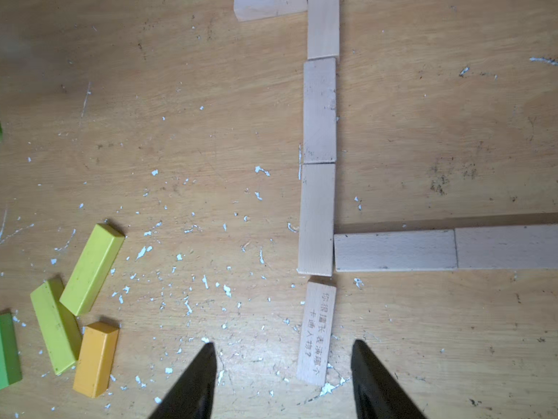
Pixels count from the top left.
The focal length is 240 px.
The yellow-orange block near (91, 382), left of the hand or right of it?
left
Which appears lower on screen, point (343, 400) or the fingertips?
point (343, 400)
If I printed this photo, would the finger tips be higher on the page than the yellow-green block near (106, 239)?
no
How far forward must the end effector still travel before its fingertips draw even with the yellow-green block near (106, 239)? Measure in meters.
0.152 m
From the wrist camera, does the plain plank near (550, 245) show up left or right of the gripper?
right
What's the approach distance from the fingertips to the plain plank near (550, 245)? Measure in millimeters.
81 mm
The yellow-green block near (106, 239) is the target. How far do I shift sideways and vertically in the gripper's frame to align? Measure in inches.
left 7.0 in and down 1.8 in
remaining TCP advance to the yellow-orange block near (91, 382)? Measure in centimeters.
8.3 cm
